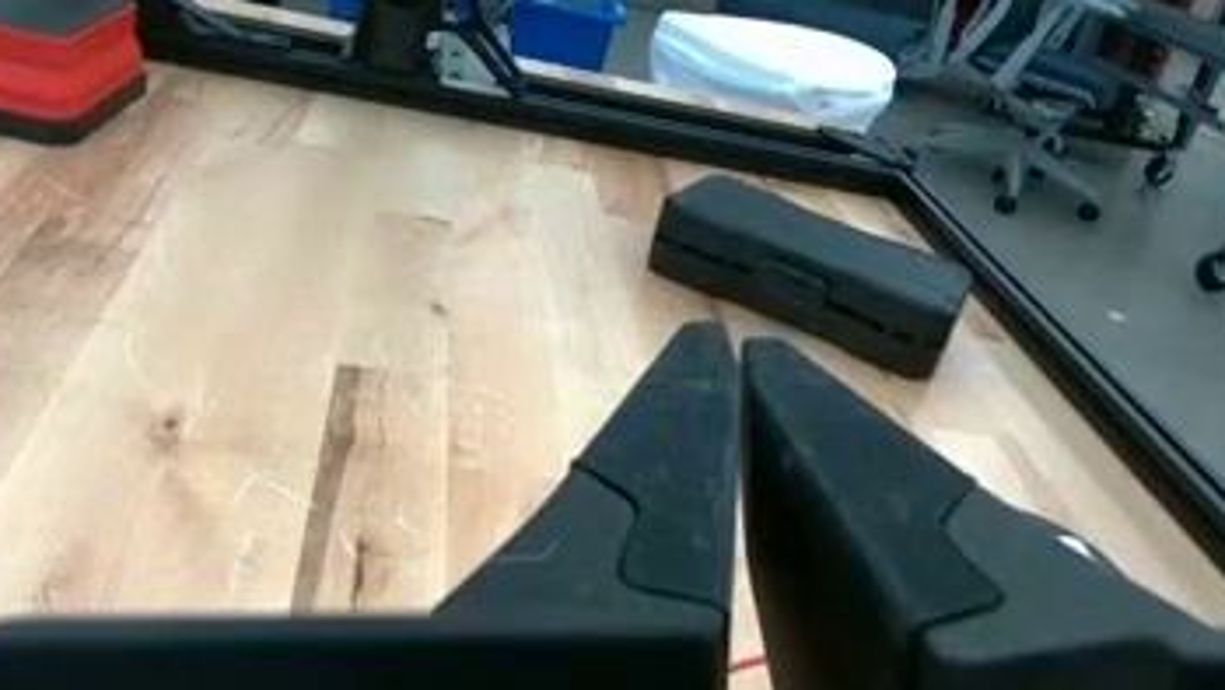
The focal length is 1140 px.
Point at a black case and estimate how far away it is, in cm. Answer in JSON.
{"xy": [778, 260], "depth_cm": 57.2}
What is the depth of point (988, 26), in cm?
344.6
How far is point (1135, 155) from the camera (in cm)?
442.8
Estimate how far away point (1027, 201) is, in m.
3.764
